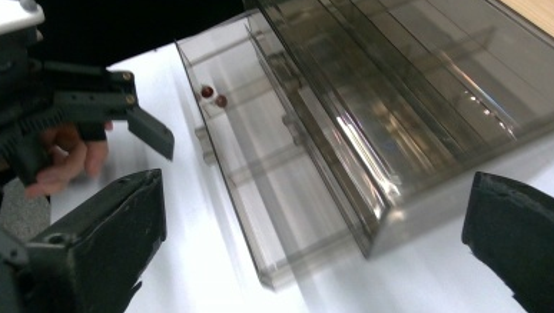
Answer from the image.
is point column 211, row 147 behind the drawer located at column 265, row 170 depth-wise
no
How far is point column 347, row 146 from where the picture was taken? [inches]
6.4 in
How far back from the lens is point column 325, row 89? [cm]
17.4 cm
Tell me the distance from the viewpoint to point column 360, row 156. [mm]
153 mm
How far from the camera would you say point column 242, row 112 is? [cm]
31.1 cm
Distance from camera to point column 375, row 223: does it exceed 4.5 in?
yes
